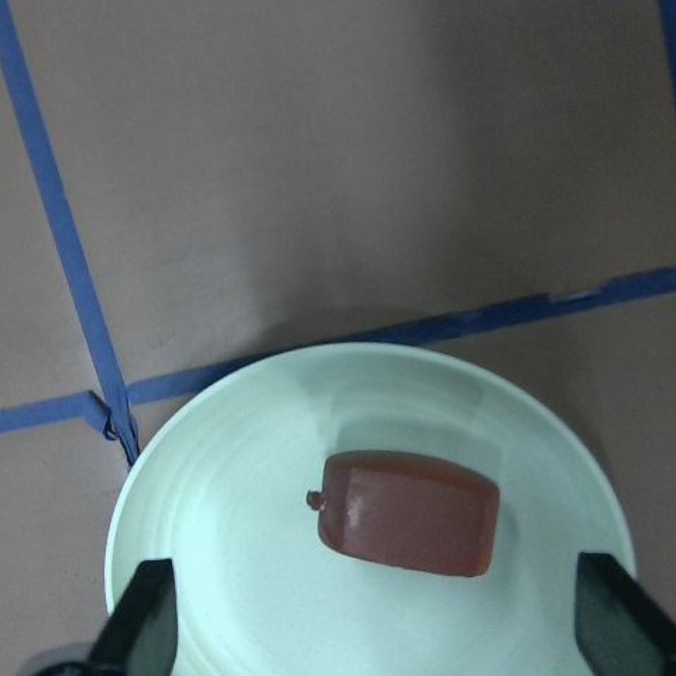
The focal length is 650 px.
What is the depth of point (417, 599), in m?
0.27
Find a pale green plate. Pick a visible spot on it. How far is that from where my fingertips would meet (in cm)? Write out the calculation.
Where the fingertips would meet: at (370, 574), depth ~ 16.0 cm
Pale green plate: at (274, 604), depth ~ 26.9 cm
Ahead = object depth - fingertip depth = 26.9 - 16.0 = 10.9 cm
Right of the fingertips ~ -3.1 cm
Down from the fingertips ~ 5.1 cm
Straight-line distance = sqrt(ahead**2 + right**2 + down**2) = sqrt(10.9**2 + (-3.1)**2 + 5.1**2) = 12.4 cm
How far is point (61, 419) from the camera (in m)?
0.27
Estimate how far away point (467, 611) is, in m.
0.27
